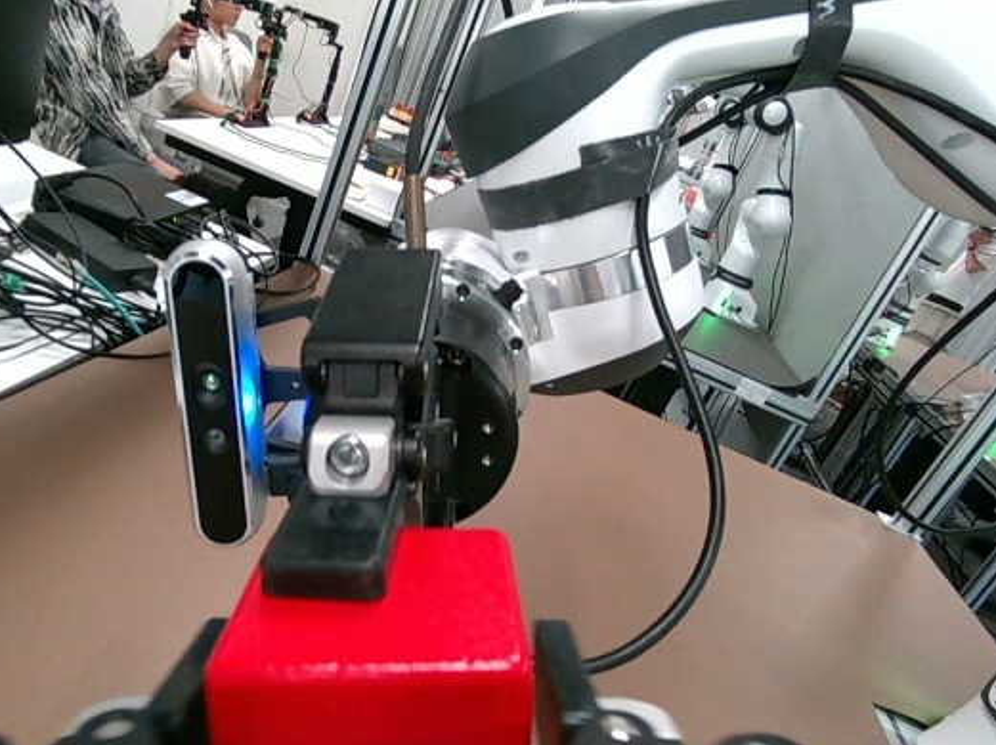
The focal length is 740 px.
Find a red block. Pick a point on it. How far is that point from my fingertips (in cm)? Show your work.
Where the fingertips would meet: at (387, 653), depth ≈ 16.4 cm
Red block: at (358, 713), depth ≈ 12.7 cm
Ahead = object depth − fingertip depth = 12.7 − 16.4 = -3.7 cm
Right of the fingertips ≈ -0.3 cm
Down from the fingertips ≈ -0.3 cm
Distance = √(ahead² + right² + down²) = √((-3.7)² + (-0.3)² + (-0.3)²) = 3.7 cm
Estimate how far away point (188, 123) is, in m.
2.183
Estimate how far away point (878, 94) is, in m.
0.389
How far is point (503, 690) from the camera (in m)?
0.125
